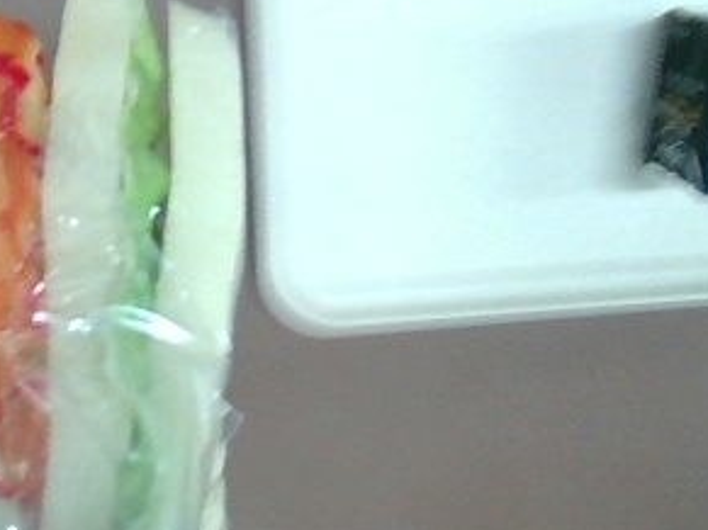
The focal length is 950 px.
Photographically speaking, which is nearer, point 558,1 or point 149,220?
point 149,220

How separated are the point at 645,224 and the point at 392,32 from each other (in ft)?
0.511

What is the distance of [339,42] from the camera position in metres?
0.410

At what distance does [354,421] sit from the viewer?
47.7 centimetres

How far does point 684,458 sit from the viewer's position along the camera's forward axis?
20.46 inches

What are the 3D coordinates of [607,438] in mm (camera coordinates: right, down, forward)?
(126, 87, 507)

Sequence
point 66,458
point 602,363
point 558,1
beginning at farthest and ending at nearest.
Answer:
point 602,363
point 558,1
point 66,458

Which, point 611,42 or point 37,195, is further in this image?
point 611,42

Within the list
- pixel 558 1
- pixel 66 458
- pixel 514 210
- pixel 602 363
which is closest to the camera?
pixel 66 458

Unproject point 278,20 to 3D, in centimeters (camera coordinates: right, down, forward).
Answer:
(-3.3, -10.5, 40.1)

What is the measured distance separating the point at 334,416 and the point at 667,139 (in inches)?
7.91

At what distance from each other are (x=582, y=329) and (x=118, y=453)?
388 mm

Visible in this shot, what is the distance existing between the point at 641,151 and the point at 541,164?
0.155 ft

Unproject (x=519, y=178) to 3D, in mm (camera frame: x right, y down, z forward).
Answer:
(75, -40, 449)

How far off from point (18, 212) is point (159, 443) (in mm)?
37

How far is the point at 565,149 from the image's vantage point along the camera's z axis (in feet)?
1.470

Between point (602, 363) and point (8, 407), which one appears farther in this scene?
point (602, 363)

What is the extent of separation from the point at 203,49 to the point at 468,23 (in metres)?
0.295

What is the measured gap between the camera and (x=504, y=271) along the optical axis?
0.463 metres

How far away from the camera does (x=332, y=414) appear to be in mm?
474

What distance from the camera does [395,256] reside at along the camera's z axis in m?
0.450

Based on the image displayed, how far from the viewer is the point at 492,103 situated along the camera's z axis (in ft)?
1.422

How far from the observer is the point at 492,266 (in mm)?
462
